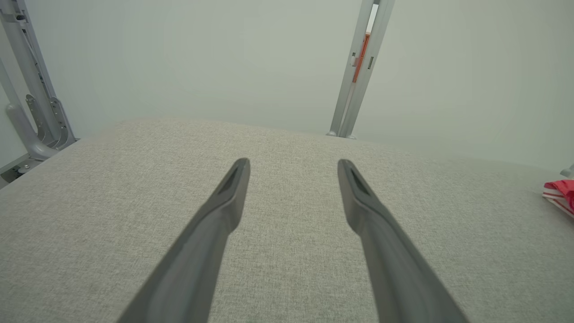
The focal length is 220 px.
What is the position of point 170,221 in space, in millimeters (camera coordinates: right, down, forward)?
(-119, 71, 223)

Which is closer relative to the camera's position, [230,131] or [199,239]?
[199,239]

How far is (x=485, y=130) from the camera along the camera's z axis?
735mm

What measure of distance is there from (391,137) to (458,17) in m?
0.38

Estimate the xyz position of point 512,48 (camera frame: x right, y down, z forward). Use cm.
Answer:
(66.6, -30.9, 60.1)

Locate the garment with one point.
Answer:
(560, 194)

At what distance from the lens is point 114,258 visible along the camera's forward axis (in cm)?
18.6

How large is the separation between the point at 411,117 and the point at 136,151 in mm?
769

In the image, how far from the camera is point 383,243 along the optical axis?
6.6 cm

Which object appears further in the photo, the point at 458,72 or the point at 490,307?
the point at 458,72

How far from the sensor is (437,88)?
672mm

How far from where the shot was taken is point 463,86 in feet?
2.18

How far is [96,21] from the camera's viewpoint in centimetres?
61.1

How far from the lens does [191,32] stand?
0.63 meters

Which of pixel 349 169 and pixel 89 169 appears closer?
pixel 349 169

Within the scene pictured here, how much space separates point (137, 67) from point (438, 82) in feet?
3.10

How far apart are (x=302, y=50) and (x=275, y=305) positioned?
637 mm

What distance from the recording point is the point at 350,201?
0.09 metres
